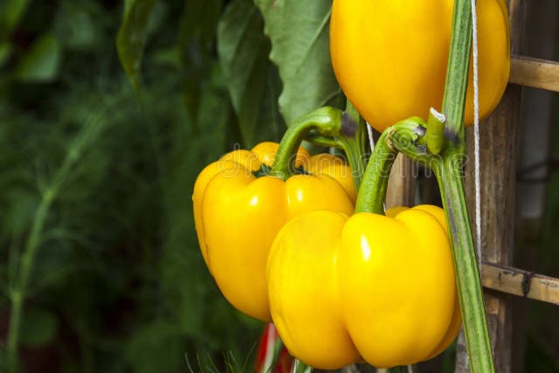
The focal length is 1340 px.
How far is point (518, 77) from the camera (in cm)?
61.5
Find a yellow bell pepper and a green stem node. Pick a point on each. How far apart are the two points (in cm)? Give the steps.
Yellow bell pepper: pixel (363, 287), depth ≈ 53.8 cm
Green stem node: pixel (299, 134), depth ≈ 59.9 cm
Difference in the image plane ≈ 6.9 cm
Depth difference = 59.9 - 53.8 = 6.1 cm
Total distance = √(difference in the image plane² + depth difference²) = √(6.9² + 6.1²) = 9.2 cm
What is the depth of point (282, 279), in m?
0.555
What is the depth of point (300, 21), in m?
0.672
